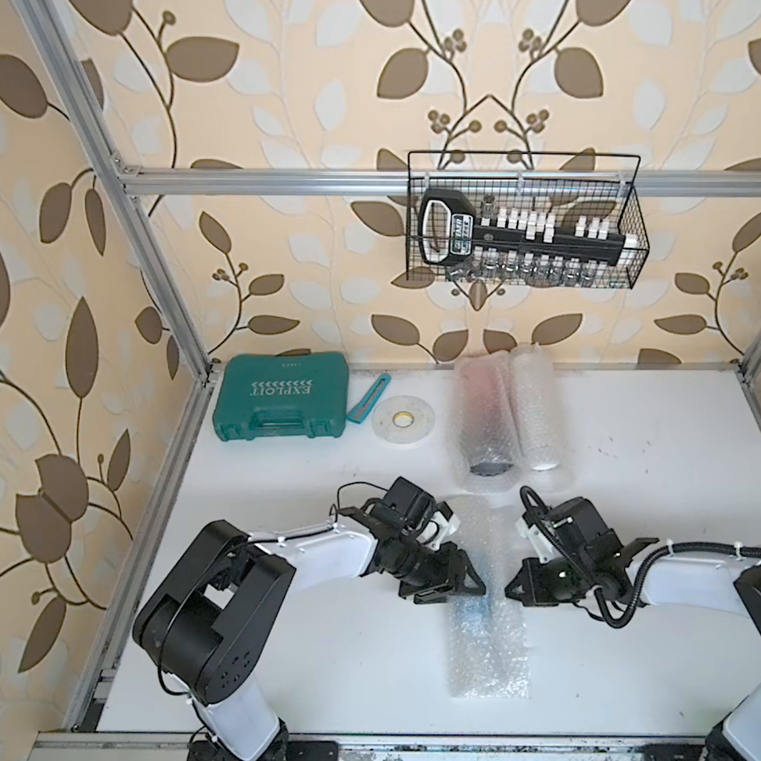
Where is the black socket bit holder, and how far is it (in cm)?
(450, 229), 85.7 cm
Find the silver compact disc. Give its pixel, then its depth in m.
(405, 418), 1.141 m
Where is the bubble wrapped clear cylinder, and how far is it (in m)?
(536, 413), 1.049 m
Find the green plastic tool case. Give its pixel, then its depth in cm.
(307, 395), 111.9 cm
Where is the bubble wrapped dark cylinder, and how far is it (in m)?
(490, 432), 0.995 m
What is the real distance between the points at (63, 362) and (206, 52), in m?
0.488
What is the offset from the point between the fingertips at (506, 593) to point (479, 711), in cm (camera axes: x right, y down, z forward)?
-4.9, 13.5, -10.5
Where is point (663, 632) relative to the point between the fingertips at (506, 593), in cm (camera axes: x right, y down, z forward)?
23.4, 4.7, -4.2
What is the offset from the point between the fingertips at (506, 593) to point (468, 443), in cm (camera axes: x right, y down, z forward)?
-5.6, -23.5, 7.8
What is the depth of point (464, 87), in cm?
83.8
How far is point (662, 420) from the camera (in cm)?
114.3
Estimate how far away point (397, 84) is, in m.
0.832
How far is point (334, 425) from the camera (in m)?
1.084
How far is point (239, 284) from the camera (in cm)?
110.9
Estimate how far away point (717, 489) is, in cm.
103.7
